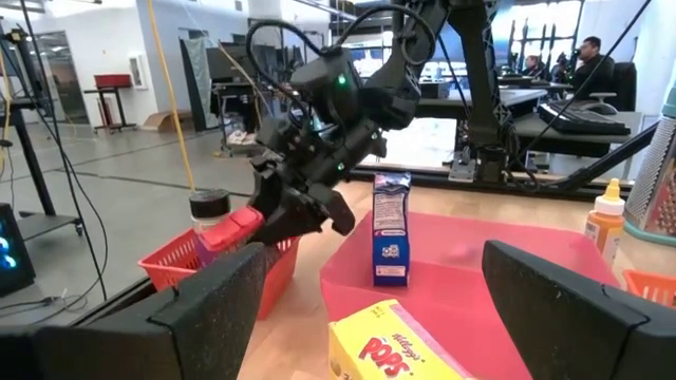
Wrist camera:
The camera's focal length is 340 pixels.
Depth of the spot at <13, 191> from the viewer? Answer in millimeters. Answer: Close to 3058 millimeters.
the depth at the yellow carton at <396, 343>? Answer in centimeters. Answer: Estimated at 15.6 centimeters.
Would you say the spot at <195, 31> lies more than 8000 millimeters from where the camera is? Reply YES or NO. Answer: NO
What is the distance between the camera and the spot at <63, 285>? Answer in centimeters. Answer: Approximately 190.9 centimeters.
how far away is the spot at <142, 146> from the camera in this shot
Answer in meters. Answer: 5.164 meters.
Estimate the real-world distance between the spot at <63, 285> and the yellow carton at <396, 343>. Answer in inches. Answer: Estimated: 94.8 inches.
